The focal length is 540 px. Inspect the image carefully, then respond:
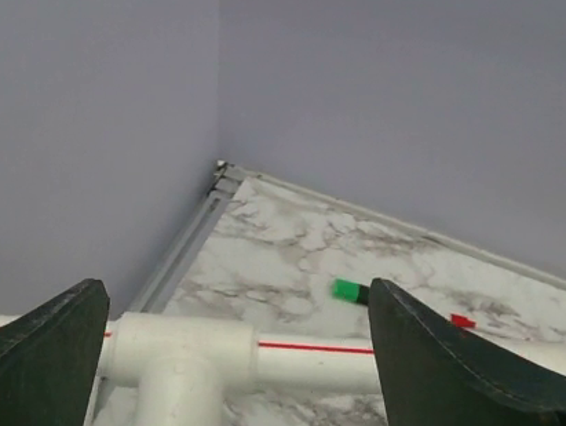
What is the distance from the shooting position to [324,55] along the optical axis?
689 mm

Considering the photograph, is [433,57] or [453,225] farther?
[453,225]

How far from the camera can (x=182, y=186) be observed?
773mm

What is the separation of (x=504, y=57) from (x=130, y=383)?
0.55 metres

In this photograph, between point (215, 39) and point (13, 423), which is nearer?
point (13, 423)

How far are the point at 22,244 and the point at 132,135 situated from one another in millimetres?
178

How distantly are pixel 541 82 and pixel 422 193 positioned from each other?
8.88 inches

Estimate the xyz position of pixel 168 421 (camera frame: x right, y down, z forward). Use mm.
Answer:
(-45, 81, 207)

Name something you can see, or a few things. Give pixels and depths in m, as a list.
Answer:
- green-capped black cylinder (347, 288): 0.717 m

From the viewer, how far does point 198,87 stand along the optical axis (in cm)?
71.2

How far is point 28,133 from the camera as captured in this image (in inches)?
16.38

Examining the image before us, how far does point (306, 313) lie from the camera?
70.2 centimetres

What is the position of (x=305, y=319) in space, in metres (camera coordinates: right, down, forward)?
(0.028, 0.137, 0.697)

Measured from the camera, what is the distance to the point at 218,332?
23.7 cm

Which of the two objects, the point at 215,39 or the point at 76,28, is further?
the point at 215,39

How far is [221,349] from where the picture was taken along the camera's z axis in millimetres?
232

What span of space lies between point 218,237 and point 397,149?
0.909 ft

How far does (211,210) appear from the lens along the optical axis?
82.6cm
